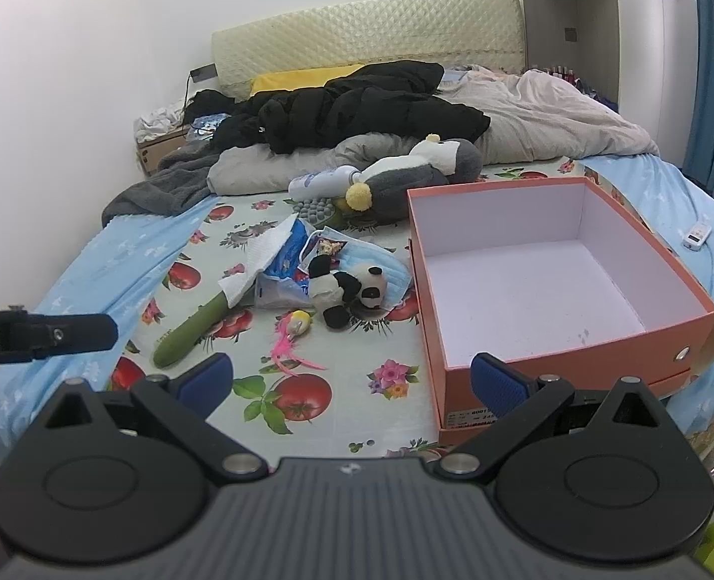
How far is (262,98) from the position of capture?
3.633 feet

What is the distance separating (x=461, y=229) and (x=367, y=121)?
433 mm

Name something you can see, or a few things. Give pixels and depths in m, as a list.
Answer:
- empty orange box (547, 279): 0.503 m
- white bottle (321, 184): 0.699 m
- small panda plush (346, 289): 0.499 m
- grey penguin plush (412, 171): 0.643 m
- green plush stick (191, 329): 0.508 m
- white towel (259, 264): 0.529 m

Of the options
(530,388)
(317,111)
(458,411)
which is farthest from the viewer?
(317,111)

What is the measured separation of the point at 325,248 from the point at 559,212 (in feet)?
1.27

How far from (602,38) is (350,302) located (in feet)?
7.11

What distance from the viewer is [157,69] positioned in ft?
5.95

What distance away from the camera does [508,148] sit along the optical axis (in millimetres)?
814

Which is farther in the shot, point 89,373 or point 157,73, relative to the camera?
point 157,73

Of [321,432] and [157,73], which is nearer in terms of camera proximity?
[321,432]

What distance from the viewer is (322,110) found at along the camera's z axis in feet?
2.98

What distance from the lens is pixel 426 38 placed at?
5.639 feet

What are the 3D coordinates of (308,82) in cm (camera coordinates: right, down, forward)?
(-25.8, -111.7, 177.4)

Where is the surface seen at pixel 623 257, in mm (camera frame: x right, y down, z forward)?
(377, -41, 427)

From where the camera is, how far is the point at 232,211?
843mm

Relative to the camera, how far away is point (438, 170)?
67.7cm

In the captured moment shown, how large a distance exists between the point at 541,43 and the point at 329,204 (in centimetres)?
200.6

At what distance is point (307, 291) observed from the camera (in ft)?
1.80
